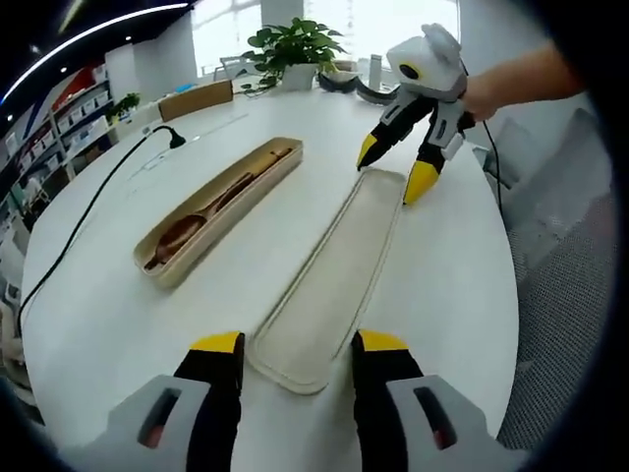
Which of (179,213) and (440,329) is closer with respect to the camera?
(440,329)

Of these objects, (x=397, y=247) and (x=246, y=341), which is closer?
(x=246, y=341)

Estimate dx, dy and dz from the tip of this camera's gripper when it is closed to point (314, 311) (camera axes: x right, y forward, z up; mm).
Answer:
(8, 8, 2)

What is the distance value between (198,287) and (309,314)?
0.290 feet

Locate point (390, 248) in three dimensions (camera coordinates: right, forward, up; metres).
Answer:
(0.073, 0.170, -0.009)

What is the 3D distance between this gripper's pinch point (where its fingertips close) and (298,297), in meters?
0.019

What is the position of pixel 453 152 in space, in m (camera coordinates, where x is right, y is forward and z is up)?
(0.147, 0.157, 0.085)

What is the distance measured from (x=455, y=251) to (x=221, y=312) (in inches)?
8.38

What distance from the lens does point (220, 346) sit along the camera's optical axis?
0.284 ft

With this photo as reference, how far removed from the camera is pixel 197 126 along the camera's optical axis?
440 mm

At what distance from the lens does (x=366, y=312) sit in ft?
0.437

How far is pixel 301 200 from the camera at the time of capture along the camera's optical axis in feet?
0.697

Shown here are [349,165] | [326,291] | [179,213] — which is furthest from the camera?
[349,165]

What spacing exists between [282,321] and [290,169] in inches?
7.44

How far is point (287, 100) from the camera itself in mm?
565

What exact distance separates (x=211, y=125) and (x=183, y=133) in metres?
0.079

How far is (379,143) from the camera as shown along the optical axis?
0.223 metres

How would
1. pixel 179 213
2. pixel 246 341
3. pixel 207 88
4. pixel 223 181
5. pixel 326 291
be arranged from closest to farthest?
pixel 246 341
pixel 326 291
pixel 179 213
pixel 223 181
pixel 207 88

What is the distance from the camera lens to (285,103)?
533 millimetres

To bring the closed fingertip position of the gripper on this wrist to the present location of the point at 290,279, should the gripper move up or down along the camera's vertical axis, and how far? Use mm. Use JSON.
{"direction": "up", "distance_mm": 20}

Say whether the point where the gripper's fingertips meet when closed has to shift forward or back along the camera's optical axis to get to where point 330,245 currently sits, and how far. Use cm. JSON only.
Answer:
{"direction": "forward", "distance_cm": 4.7}

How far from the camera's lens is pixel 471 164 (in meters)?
0.308

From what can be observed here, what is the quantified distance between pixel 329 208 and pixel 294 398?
16.6cm

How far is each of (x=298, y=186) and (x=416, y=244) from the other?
13.9 centimetres

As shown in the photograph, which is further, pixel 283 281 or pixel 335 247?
pixel 335 247

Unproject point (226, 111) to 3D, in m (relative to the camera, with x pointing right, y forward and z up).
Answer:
(-0.246, 0.520, 0.388)

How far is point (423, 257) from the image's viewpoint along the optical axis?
163 millimetres
